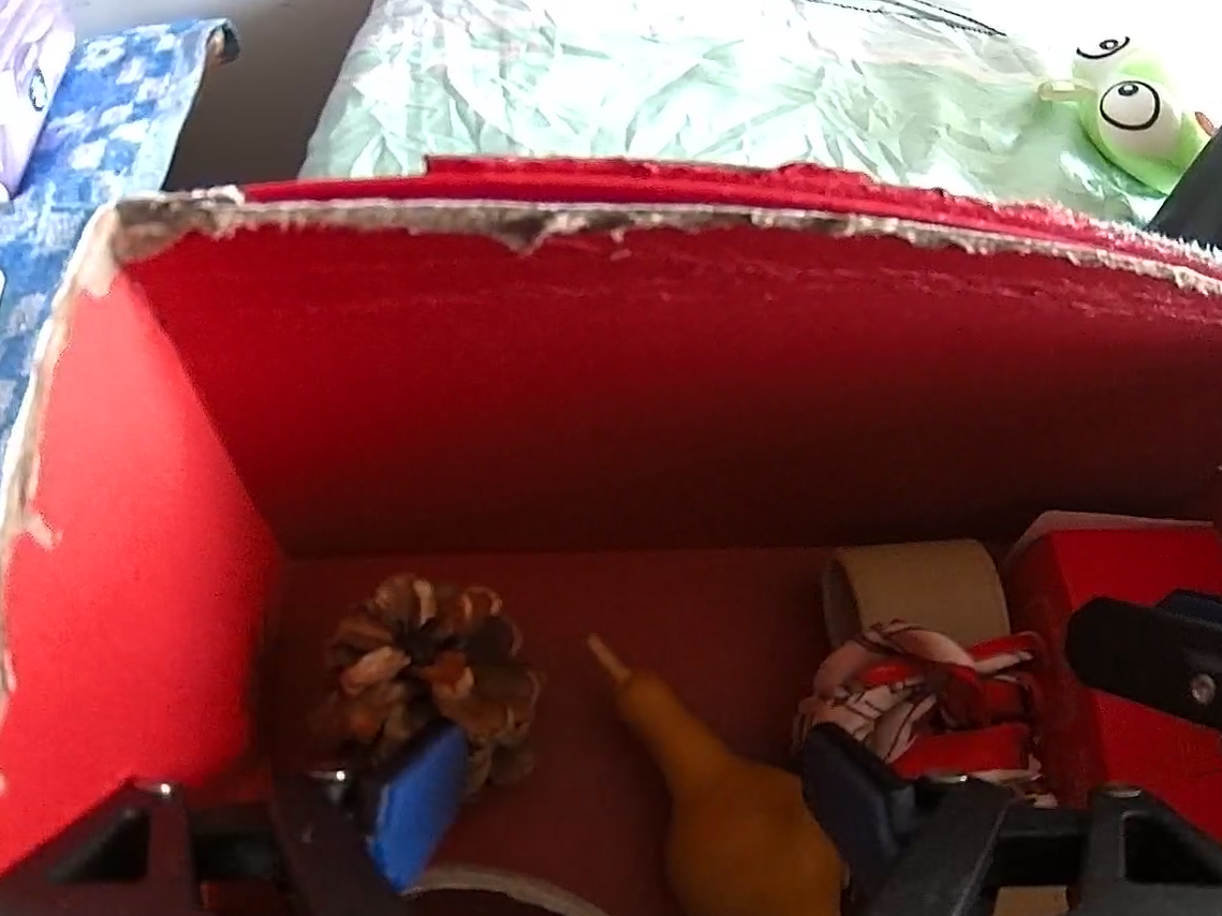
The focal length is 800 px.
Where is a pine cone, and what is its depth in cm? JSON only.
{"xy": [426, 649], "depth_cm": 16.9}
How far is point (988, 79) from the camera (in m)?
0.401
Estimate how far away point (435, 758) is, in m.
0.126
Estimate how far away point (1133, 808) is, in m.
0.082
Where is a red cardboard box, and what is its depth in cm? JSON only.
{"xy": [616, 397], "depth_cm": 15.5}
